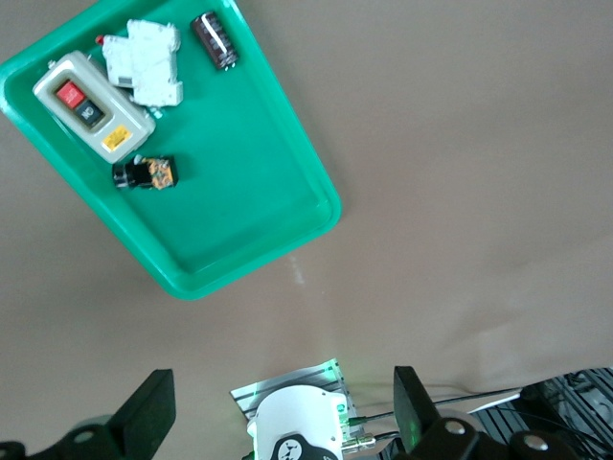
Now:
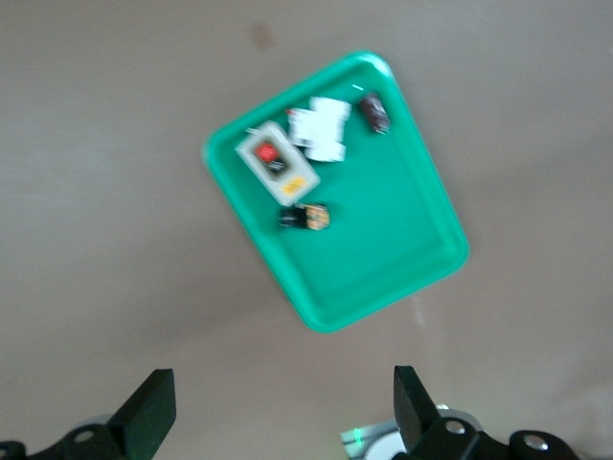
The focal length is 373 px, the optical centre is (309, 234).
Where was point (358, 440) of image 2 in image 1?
[250, 395]
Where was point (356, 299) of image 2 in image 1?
[225, 262]
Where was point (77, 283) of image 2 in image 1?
out of view
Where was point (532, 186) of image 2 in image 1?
[413, 132]
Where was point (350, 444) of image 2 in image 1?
[241, 399]
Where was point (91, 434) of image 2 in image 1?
on the gripper
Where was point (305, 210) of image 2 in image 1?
[145, 165]
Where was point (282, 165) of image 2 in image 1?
[94, 112]
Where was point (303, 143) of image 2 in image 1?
[122, 82]
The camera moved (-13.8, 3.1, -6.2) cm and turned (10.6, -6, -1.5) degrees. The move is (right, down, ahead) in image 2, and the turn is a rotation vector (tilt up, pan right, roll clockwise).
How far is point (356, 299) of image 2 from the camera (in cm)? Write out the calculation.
Same point in image 1: (225, 262)
Lens distortion: small
Corrected for the turn = (225, 262) rotated by (-10.6, 6, 1.5) degrees = (262, 330)
Parallax in x = 262 - 356 = -94 px
Pixels from centre = 262 - 309 = -47 px
Depth = (focal length * move right - pixels from centre * move ahead) / parallax = (373 * (-13.8) - (-47) * (-6.2)) / (-94) = (-5147.4 - 291.4) / (-94) = -5438.8 / (-94) = 57.9 cm
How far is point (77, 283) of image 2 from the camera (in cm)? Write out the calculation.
Same point in image 1: out of view, so can't triangulate
Depth ≈ 56.1 cm
